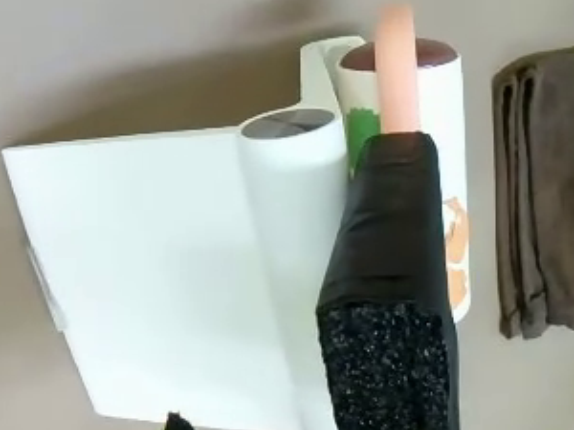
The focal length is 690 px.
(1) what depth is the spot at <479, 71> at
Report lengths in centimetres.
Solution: About 31.3 cm.
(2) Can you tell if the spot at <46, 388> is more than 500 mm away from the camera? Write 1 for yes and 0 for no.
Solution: 0
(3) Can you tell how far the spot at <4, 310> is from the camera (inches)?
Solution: That's 8.6 in.
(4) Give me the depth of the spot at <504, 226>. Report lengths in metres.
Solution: The camera is 0.349 m from the spot at <504, 226>.
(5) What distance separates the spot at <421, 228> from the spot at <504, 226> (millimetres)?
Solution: Around 242 mm, point to point.
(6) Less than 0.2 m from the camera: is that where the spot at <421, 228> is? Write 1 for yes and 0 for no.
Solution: 1
